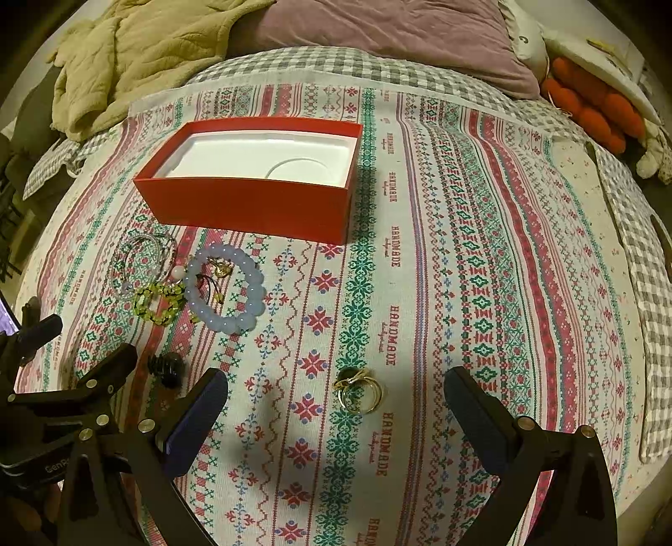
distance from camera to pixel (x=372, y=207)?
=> 21.3 centimetres.
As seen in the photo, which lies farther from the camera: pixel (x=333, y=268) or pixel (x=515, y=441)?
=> Pixel (x=333, y=268).
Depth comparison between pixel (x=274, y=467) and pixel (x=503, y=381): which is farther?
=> Pixel (x=503, y=381).
